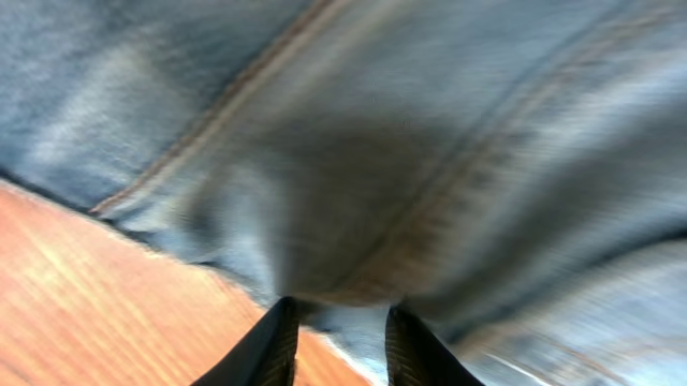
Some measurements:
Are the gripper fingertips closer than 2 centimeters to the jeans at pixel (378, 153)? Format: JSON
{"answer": false}
